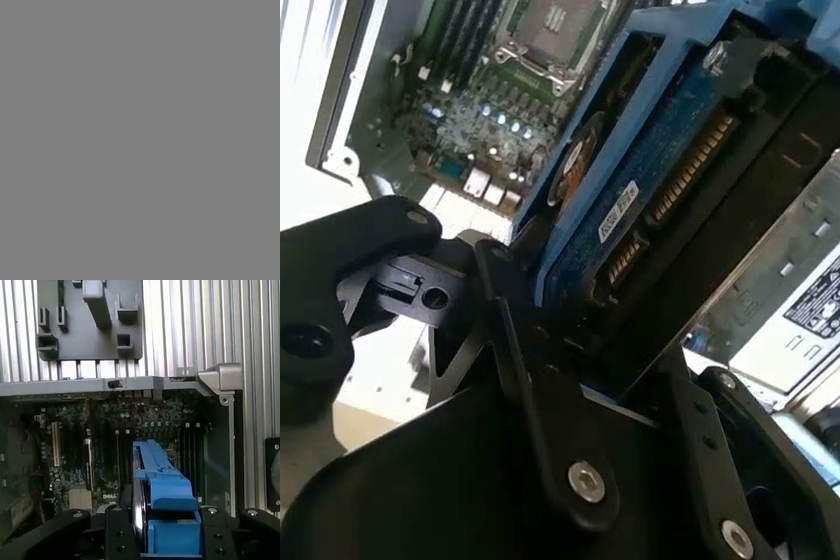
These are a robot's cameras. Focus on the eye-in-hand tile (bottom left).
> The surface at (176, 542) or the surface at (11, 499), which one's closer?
surface at (176, 542)
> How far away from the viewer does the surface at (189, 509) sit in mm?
98
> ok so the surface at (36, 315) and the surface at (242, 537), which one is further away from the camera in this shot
surface at (36, 315)
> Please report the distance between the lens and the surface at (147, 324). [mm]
465
